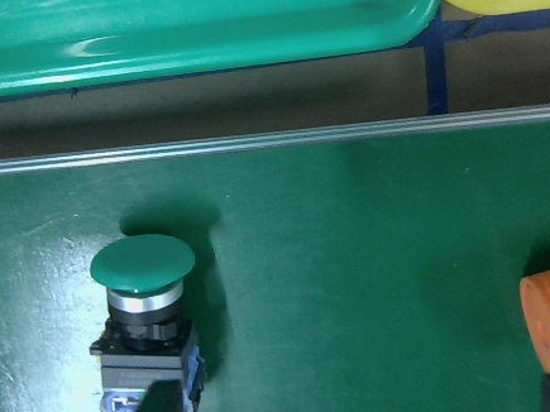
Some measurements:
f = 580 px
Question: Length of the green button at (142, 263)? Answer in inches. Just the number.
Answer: 1.5

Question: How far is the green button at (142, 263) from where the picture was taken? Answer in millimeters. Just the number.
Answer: 225

